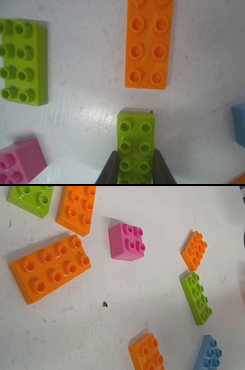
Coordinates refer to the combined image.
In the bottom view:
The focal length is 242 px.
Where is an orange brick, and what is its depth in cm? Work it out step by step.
Pixel: (49, 268)
Edges: (42, 248), (60, 286)
Apparent size = sqrt((60 - 42)^2 + (286 - 248)^2) = 42 px
Physical size: about 3.2 cm
Depth = focal length * physical size / apparent size = 242 * 3.2 / 42 = 18.4 cm
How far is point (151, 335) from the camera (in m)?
0.254
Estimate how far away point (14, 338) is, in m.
0.169
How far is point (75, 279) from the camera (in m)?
0.218
